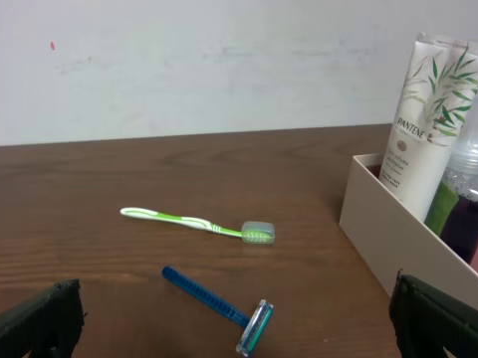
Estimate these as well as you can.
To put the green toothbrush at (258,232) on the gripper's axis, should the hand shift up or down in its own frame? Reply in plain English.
To aim directly at the green toothbrush at (258,232), the end effector must shift, in its own frame, down.
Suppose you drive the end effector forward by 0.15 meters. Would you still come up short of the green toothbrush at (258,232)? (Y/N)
Y
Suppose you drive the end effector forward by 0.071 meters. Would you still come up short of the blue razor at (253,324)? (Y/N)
Y
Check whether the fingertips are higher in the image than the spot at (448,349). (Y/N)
Y.
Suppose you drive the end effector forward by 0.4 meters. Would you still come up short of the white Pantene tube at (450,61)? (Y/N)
N
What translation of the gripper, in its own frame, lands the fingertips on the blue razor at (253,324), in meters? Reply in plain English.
Measured from the fingertips in the gripper's frame, the blue razor at (253,324) lies 0.019 meters to the right, 0.146 meters down and 0.110 meters forward.
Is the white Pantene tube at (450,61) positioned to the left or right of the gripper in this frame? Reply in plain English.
To reach the white Pantene tube at (450,61), the hand has to go right.
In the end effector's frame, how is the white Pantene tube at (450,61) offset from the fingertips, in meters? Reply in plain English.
In gripper coordinates, the offset from the fingertips to the white Pantene tube at (450,61) is 0.162 meters to the right, 0.047 meters up and 0.178 meters forward.
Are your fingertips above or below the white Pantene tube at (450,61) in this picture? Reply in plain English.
The fingertips appear below the white Pantene tube at (450,61) in the picture.
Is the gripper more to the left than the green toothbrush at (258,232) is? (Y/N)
Y
